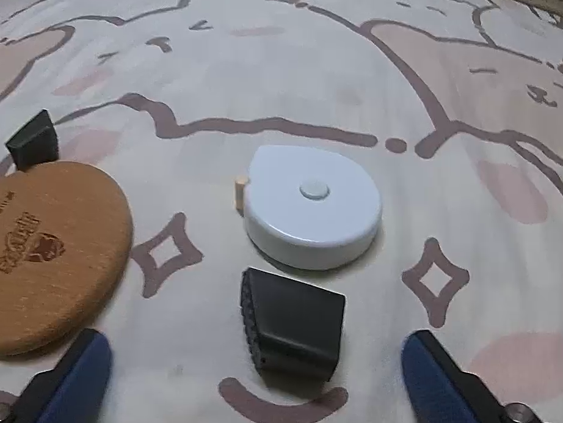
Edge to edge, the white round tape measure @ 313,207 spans 5 cm.
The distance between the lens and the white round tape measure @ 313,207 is 13 cm.
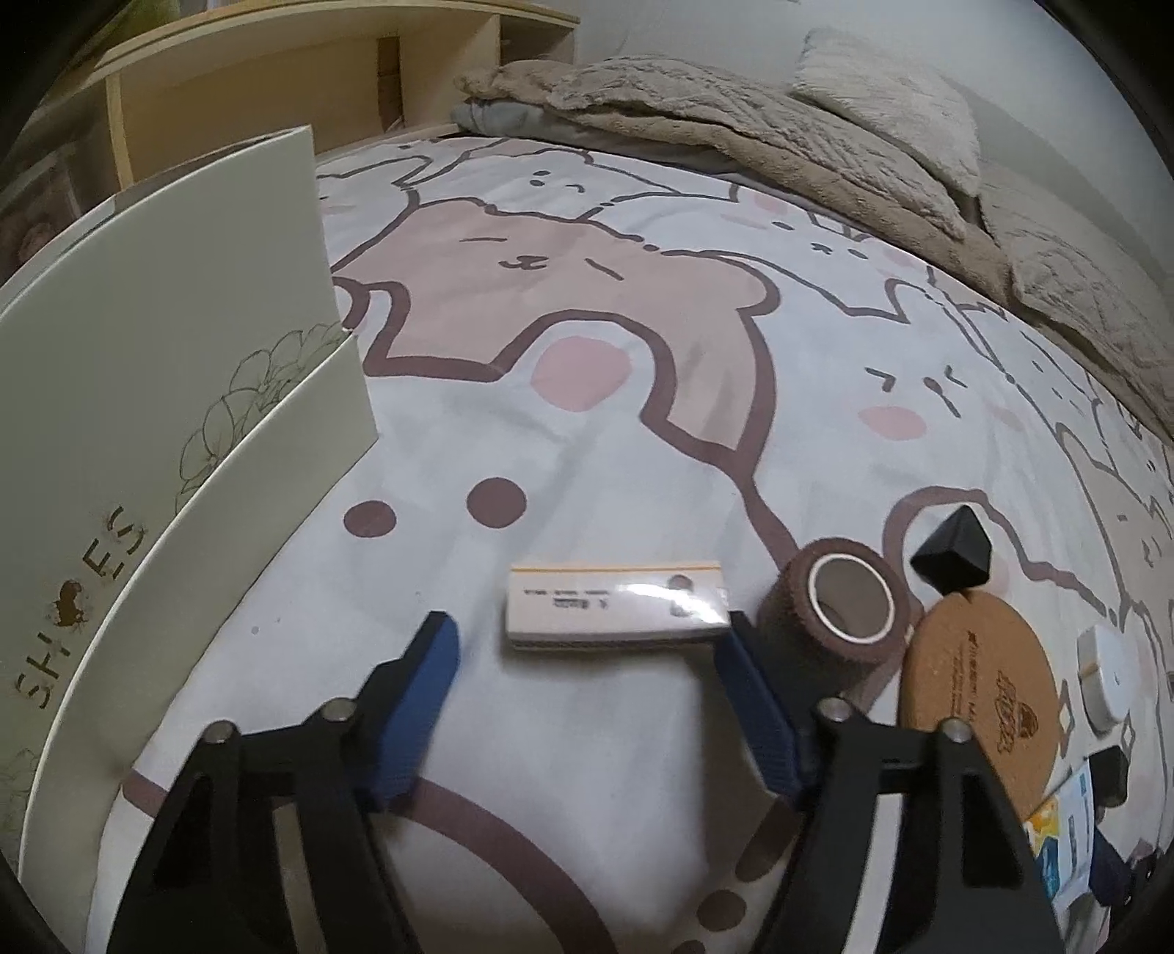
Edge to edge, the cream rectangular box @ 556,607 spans 2 cm.
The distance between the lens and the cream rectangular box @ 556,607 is 11 cm.
